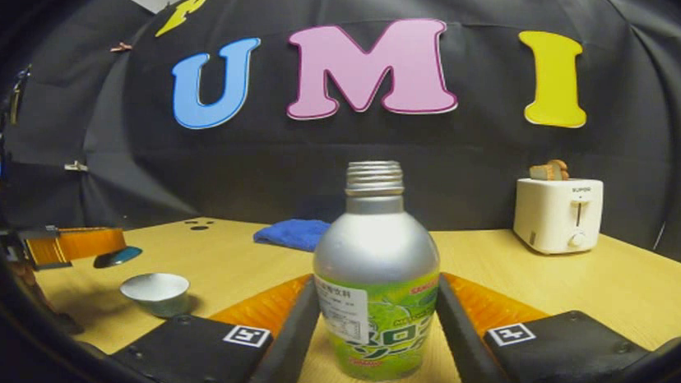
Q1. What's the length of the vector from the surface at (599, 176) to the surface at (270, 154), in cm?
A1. 87.1 cm.

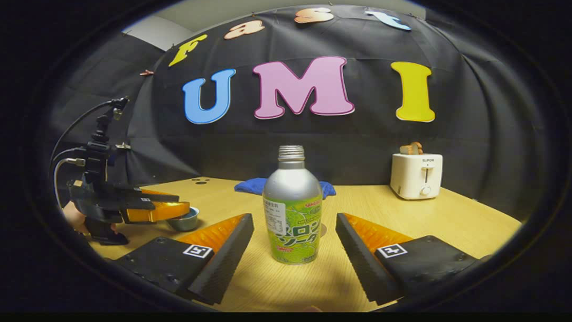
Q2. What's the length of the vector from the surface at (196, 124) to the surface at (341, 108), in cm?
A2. 63.5 cm.

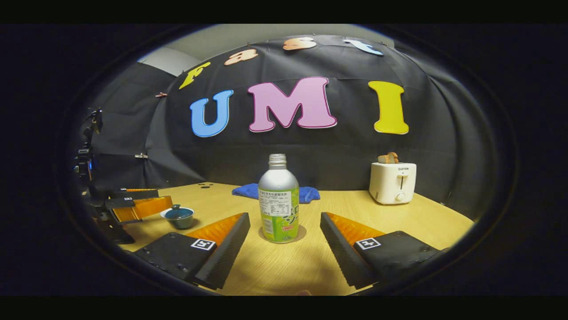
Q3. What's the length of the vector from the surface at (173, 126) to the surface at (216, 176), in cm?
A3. 48.5 cm.

